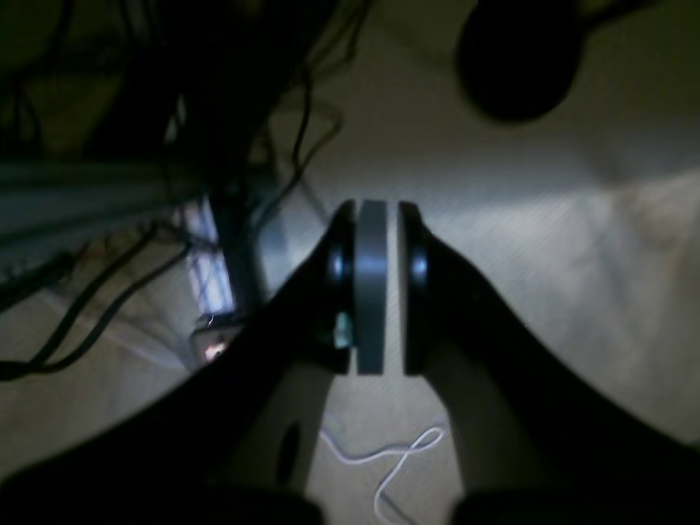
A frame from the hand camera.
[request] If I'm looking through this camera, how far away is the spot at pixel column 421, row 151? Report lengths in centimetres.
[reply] 37.3 centimetres
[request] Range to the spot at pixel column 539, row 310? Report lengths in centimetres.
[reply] 41.8 centimetres
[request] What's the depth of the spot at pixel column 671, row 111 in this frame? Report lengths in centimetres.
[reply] 37.8 centimetres
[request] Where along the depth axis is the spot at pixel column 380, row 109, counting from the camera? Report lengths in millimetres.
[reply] 363 millimetres
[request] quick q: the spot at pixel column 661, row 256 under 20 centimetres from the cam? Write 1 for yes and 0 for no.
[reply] 0
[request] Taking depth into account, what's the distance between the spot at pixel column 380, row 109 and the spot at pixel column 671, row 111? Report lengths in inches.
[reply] 11.8 inches
